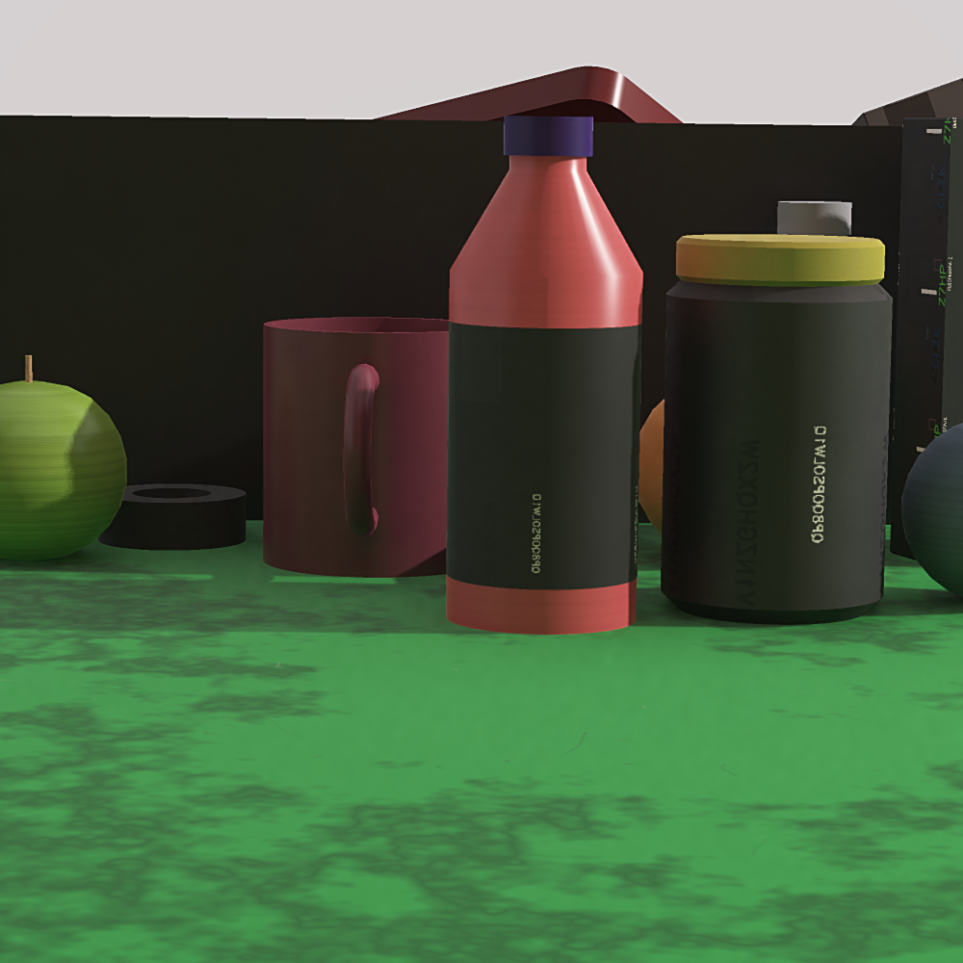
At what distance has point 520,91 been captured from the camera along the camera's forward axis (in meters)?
1.353

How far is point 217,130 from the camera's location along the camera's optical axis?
3.828ft

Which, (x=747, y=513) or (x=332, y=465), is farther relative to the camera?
(x=332, y=465)

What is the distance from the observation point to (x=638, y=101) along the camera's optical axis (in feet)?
4.398

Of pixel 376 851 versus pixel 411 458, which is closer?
pixel 376 851

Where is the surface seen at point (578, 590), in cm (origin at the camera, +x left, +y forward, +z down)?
(-3.2, 92.7, 3.6)

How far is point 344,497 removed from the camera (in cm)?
103.7

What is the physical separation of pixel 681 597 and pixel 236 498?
0.751ft

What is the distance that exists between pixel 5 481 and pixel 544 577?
0.749 ft

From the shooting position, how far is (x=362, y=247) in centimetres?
117.5

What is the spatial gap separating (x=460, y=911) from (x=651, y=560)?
50.1 centimetres

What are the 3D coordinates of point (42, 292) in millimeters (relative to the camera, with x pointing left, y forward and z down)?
(184, 1172, -80)

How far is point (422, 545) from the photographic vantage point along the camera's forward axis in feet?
3.422

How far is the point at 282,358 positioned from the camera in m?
1.047

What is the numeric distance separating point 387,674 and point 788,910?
274 mm

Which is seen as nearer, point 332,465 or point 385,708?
point 385,708

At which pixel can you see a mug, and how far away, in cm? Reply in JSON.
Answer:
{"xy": [355, 446], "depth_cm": 99.7}

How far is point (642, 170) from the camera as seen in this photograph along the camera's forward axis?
3.857 ft

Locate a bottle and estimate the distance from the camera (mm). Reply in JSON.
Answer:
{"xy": [544, 400], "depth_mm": 917}
